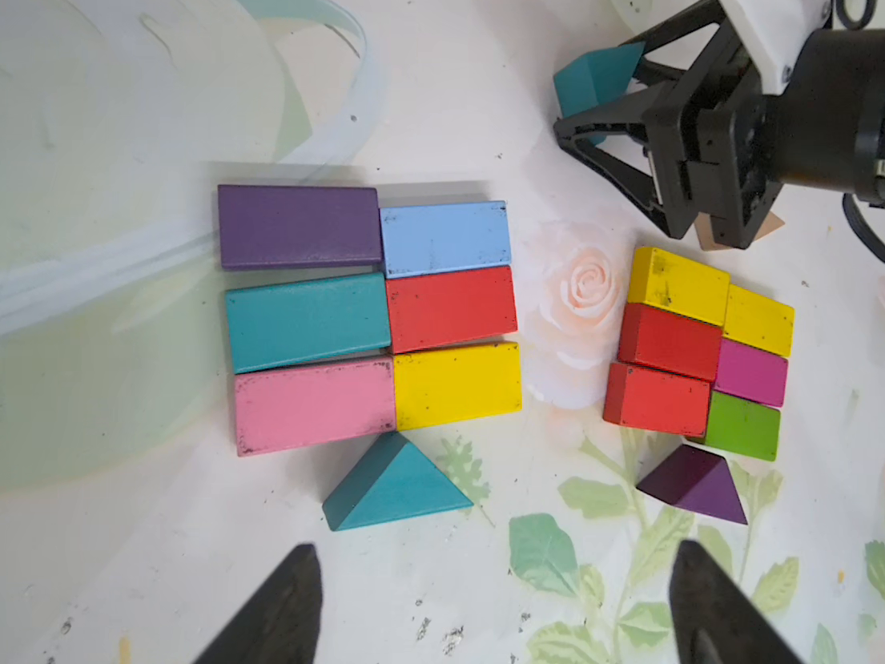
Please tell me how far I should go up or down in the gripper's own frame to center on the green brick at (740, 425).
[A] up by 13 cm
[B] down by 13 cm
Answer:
B
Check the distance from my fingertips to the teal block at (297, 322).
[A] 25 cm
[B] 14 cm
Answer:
B
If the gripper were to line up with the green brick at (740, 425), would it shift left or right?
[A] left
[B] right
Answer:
B
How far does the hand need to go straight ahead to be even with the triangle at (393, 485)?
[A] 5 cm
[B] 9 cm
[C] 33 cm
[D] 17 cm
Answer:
B
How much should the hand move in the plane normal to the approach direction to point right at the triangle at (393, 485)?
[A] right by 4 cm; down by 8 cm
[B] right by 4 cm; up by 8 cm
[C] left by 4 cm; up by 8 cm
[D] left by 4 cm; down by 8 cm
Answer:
D
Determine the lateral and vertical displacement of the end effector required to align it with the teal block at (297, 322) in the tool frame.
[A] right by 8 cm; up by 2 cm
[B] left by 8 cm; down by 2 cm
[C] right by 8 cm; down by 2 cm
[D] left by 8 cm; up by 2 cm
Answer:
B
